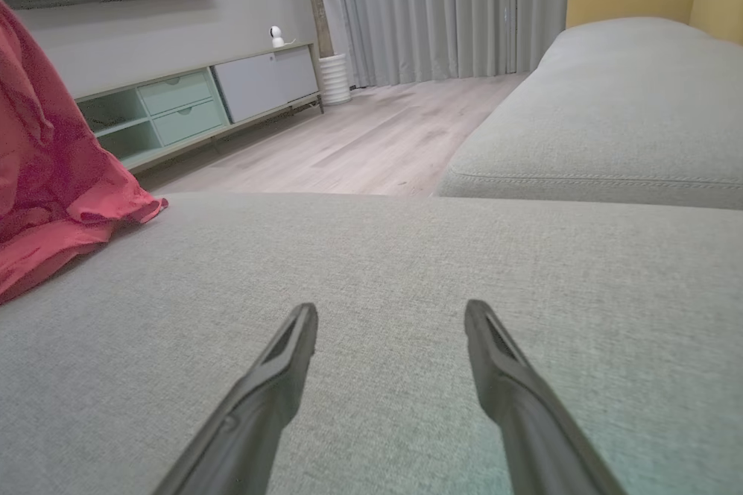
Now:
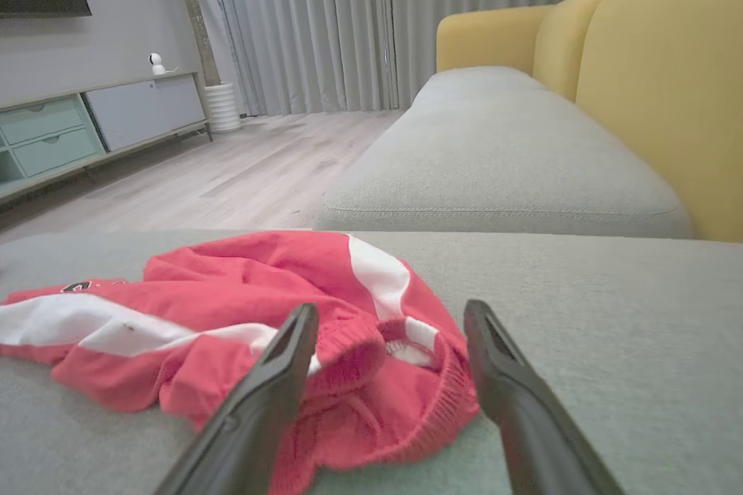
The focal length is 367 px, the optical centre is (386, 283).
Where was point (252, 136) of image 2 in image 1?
[361, 108]
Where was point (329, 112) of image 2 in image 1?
[439, 80]
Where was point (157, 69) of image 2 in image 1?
[277, 42]
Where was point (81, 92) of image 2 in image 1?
[210, 65]
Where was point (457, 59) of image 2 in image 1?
[593, 11]
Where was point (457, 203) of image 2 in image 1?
[629, 168]
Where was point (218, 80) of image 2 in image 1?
[332, 51]
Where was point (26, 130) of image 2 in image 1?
[164, 102]
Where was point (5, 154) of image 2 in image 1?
[147, 124]
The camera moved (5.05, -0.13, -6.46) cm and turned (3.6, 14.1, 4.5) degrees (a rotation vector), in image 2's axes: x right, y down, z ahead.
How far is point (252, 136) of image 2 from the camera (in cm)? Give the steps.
In image 1: (361, 108)
Lens distortion: small
With the camera's turn undone = (361, 108) rotated by (-3.6, -14.1, -4.5) degrees = (255, 133)
Parallax in x = 255 - 252 = 3 px, too small to triangulate
Estimated depth ~ 284.3 cm
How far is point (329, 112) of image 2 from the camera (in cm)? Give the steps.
In image 1: (439, 80)
Lens distortion: small
With the camera's turn undone = (439, 80) rotated by (-3.6, -14.1, -4.5) degrees = (333, 109)
Parallax in x = 333 - 329 = 4 px, too small to triangulate
Estimated depth ~ 350.5 cm
